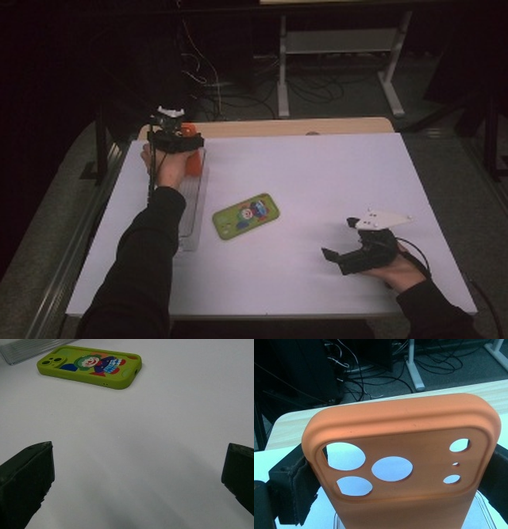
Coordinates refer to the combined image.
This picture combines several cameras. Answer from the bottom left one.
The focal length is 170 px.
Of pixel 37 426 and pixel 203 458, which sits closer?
pixel 203 458

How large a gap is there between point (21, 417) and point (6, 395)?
61 millimetres

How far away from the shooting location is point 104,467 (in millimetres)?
155

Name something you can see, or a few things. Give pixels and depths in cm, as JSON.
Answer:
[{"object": "green phone case", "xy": [89, 365], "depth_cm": 24.9}]

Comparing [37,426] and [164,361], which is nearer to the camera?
[37,426]

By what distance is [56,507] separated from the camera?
0.133 m

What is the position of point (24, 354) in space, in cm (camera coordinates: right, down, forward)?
(-18.5, -14.4, 30.1)

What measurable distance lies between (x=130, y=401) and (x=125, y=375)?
1.56 inches

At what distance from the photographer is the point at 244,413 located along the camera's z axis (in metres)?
0.190

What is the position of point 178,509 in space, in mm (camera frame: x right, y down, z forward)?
(39, 57, 130)

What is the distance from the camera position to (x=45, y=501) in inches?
5.37

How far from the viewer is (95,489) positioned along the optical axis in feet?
0.468

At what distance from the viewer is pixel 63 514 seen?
13.0 cm

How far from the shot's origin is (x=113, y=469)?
0.154 meters

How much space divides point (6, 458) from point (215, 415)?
0.724 ft

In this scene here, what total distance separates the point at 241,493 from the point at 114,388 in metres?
0.185

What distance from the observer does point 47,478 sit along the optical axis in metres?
0.082

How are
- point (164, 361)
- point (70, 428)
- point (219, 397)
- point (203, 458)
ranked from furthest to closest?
point (164, 361) > point (219, 397) > point (70, 428) > point (203, 458)
